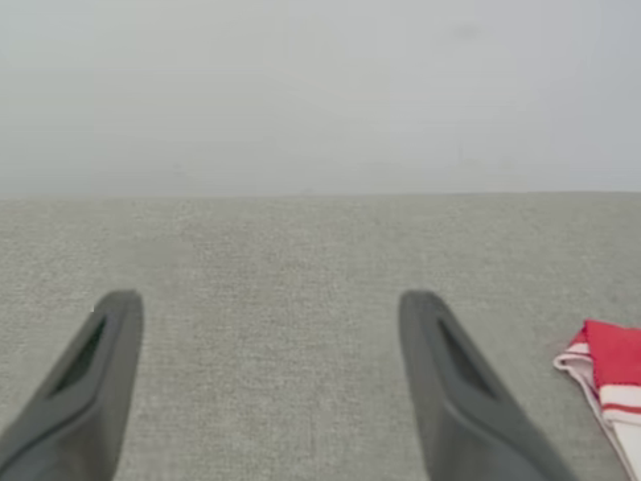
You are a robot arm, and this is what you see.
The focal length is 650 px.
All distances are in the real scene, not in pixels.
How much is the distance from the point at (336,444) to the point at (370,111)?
16.3 inches
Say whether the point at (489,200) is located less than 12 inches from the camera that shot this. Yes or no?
No
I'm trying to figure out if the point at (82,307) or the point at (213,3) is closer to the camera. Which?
The point at (82,307)
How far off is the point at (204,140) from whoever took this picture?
24.6 inches
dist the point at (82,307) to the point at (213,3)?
13.2 inches
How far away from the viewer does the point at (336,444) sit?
10.2 inches
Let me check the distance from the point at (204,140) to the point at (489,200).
11.4 inches
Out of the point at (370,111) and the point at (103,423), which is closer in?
The point at (103,423)
